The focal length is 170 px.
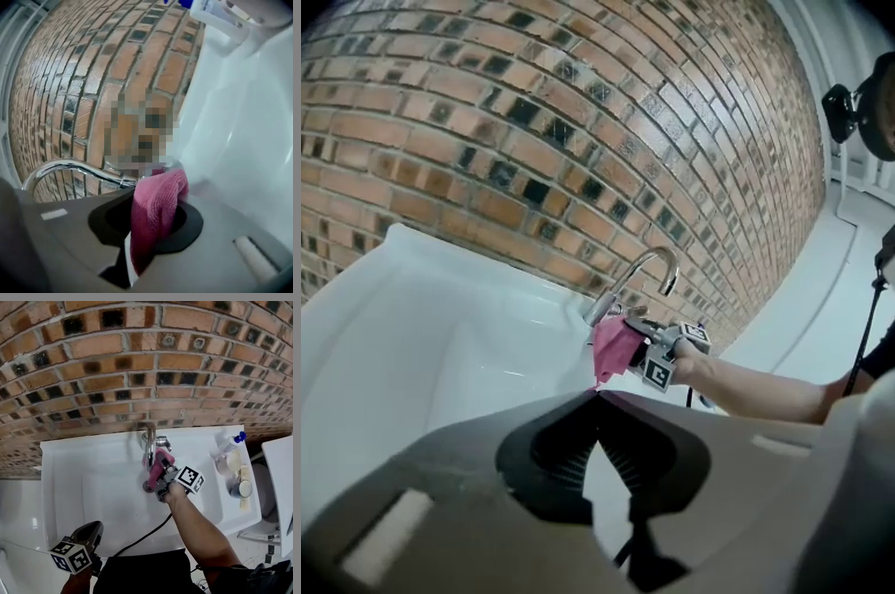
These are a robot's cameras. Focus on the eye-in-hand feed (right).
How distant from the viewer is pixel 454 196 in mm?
252

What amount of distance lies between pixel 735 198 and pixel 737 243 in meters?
0.188

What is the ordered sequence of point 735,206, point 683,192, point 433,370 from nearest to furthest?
point 433,370
point 683,192
point 735,206

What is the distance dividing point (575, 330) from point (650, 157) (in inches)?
17.53

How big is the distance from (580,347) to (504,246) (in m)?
0.290

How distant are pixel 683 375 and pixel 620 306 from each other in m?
0.235

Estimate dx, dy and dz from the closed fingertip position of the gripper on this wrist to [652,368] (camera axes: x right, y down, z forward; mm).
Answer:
(94, 72, 185)

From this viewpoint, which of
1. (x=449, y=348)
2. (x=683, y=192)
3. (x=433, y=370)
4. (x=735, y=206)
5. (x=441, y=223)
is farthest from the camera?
(x=735, y=206)

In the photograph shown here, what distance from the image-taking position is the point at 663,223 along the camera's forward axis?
0.438 meters

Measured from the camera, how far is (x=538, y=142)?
25.3 centimetres

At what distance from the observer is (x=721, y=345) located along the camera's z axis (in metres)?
1.132

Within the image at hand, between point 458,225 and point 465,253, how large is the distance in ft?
0.199

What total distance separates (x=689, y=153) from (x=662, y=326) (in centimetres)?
43.5

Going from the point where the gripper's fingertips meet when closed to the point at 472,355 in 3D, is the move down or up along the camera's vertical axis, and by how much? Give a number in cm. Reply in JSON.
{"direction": "down", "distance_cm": 4.6}

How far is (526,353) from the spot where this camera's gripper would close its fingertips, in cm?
26.6

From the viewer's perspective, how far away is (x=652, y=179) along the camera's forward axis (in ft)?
1.183

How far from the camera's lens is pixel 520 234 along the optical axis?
1.124ft

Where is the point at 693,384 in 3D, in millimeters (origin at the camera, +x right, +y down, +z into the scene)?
(165, 149, 262)

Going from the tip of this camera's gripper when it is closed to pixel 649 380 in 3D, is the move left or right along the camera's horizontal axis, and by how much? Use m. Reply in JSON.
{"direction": "right", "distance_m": 0.094}

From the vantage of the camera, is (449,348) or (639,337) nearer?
(449,348)

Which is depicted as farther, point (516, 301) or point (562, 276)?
point (562, 276)

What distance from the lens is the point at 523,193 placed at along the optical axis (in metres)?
0.299

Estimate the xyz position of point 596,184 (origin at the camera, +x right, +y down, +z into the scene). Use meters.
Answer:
(-0.002, -0.238, 0.336)

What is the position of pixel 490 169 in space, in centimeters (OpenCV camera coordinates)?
(-19.7, -24.0, 25.3)

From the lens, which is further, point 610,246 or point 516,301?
point 610,246

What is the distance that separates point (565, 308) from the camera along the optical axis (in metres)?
0.440

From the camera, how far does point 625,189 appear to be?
0.359 metres
